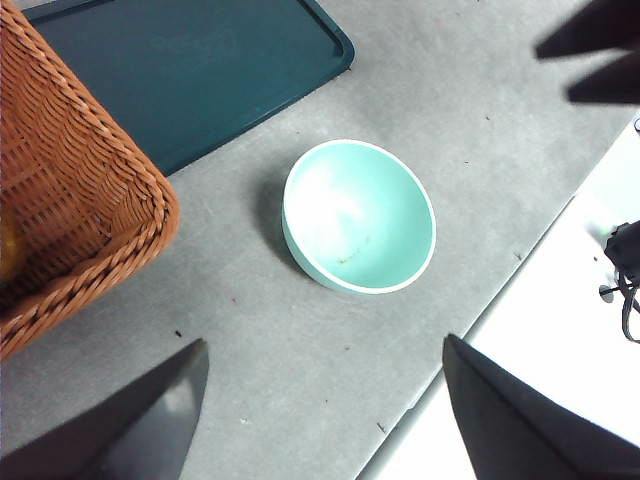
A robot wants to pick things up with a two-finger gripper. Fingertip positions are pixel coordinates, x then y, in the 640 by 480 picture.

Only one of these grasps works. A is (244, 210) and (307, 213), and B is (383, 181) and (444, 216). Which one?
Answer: A

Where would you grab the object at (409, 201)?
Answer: [[364, 245], [397, 307]]

